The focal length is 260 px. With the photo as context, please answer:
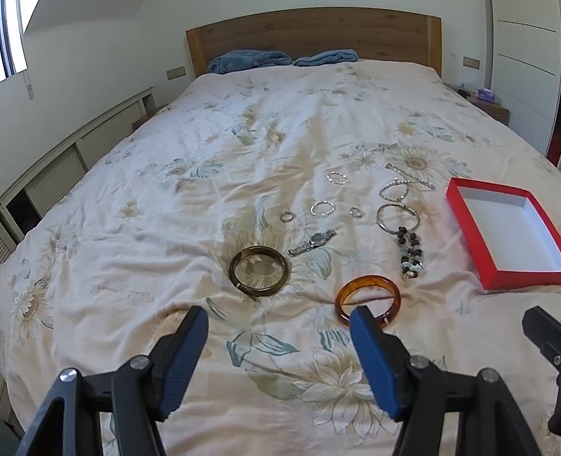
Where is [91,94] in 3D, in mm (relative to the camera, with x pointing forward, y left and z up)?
(1195, 1197, 868)

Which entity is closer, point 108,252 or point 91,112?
point 108,252

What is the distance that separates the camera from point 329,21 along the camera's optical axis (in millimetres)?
1375

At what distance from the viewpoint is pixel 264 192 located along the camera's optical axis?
17.72 inches

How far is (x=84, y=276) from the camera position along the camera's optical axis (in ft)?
1.154

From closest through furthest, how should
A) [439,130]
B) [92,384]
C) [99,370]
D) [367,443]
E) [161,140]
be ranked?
1. [92,384]
2. [367,443]
3. [99,370]
4. [439,130]
5. [161,140]

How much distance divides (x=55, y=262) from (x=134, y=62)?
6.181 ft

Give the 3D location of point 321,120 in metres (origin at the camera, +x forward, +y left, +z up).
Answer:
(0.697, -0.115, 0.304)

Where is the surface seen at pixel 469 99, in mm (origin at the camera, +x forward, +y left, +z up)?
(1343, -1332, 931)

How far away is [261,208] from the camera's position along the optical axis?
0.420 meters

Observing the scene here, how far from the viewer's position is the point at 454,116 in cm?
73.1

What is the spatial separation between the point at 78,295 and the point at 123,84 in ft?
6.067

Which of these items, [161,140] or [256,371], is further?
[161,140]

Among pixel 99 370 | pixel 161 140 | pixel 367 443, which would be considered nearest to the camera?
pixel 367 443

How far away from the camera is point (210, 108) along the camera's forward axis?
1019 mm

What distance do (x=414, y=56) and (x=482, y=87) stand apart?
0.730 meters

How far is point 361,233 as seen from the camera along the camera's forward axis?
1.224 feet

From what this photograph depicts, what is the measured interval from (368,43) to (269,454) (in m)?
2.049

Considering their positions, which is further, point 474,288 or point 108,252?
point 108,252

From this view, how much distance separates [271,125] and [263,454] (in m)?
0.748

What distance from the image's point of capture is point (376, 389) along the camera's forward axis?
0.244 feet

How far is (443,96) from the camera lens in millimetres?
977

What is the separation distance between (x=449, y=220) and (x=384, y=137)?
0.314 meters
